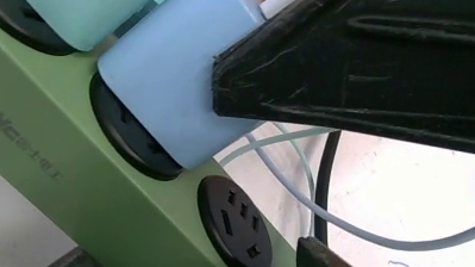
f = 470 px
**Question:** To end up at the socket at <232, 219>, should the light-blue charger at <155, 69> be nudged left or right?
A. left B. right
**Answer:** B

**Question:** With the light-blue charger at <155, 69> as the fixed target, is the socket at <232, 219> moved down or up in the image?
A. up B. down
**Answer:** A

